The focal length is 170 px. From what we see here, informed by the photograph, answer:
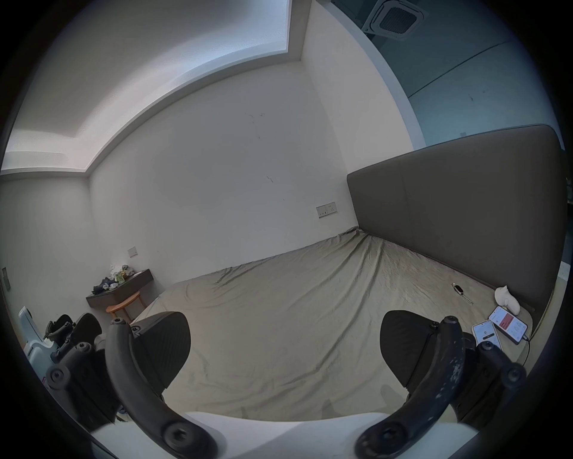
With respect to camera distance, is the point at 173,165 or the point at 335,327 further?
the point at 173,165

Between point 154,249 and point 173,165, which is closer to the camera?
point 173,165

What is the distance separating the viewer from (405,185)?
0.660 m

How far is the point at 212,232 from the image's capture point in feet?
4.768

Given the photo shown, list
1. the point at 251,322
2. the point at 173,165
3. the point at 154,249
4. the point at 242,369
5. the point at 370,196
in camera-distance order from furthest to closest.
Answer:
the point at 154,249 > the point at 173,165 > the point at 370,196 > the point at 251,322 > the point at 242,369

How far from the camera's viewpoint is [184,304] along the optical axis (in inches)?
38.37

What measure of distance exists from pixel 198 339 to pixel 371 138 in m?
1.451

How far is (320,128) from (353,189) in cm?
62.2

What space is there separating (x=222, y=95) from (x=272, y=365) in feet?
6.553

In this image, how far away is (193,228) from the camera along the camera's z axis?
1437mm

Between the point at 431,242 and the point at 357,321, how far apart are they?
0.489 m

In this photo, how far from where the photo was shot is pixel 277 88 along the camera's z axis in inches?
49.07

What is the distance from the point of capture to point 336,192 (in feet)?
4.708

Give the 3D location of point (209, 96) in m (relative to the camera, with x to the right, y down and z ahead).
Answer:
(-0.765, -1.318, 1.223)

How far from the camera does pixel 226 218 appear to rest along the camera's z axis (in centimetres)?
143.8

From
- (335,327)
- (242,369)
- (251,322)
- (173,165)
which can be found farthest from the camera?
(173,165)

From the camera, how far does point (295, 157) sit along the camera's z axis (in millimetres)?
1373

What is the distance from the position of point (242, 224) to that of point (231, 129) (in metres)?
0.873

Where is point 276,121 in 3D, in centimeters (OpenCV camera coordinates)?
(-9.2, -96.3, 131.1)

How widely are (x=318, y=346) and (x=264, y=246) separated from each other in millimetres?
1111

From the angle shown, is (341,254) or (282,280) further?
(341,254)

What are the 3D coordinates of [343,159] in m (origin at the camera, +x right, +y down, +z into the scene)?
(0.505, -0.637, 1.385)

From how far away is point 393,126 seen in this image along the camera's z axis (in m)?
0.646
